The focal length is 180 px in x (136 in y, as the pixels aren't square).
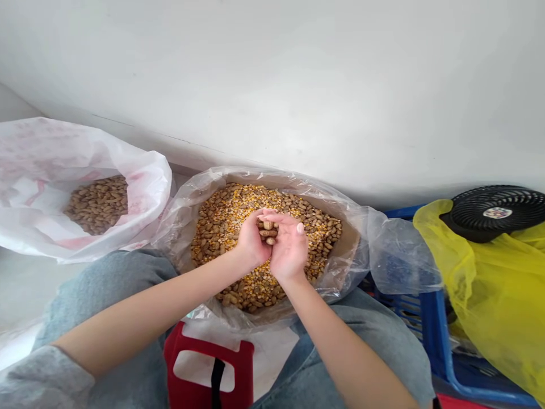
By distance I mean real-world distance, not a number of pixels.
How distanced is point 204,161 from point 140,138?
0.623 feet

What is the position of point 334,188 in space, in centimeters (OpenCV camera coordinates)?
(17.0, -5.9, 51.5)

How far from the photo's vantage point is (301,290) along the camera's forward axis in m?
0.230

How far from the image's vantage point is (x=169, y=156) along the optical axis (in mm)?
549

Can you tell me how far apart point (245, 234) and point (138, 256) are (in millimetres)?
161

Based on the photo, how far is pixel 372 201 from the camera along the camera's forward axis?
1.893ft

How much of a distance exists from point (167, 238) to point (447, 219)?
636 millimetres

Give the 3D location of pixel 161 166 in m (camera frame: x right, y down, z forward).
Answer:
(-0.269, -0.123, 0.413)

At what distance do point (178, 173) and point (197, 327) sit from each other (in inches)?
28.16

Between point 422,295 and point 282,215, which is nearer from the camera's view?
point 282,215

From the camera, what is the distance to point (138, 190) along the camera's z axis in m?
0.458

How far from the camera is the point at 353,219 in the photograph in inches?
19.42

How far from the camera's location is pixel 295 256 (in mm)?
215

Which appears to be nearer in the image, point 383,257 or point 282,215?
point 282,215

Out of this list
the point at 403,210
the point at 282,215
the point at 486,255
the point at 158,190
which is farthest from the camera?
the point at 403,210

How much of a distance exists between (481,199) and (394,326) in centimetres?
39.8

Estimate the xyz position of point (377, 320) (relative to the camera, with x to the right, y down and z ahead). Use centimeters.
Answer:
(16.4, 24.1, 29.7)

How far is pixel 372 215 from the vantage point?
439mm

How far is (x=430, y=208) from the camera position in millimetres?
430

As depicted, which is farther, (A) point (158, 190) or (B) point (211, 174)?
(B) point (211, 174)

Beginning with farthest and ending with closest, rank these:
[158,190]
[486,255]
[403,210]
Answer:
[403,210], [486,255], [158,190]

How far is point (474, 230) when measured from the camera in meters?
0.449

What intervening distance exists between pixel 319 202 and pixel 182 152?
1.528 ft
